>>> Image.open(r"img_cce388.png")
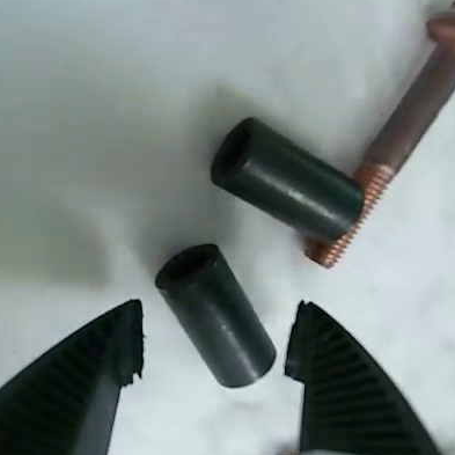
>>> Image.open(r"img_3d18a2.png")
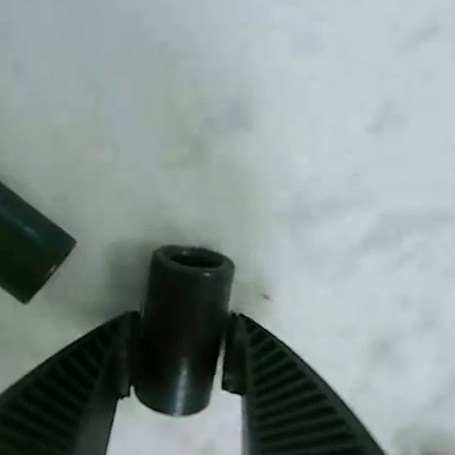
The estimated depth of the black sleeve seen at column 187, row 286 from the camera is 117 mm.
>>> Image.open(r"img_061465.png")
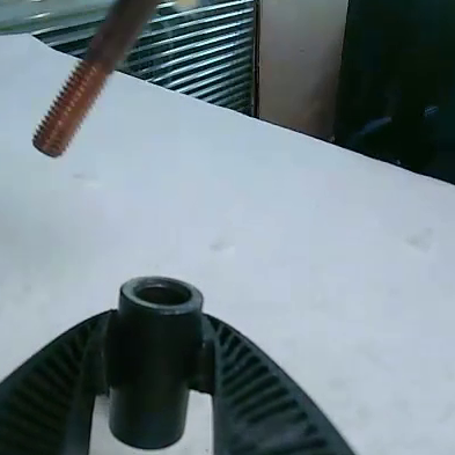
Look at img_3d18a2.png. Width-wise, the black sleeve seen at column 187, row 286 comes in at 19 mm.
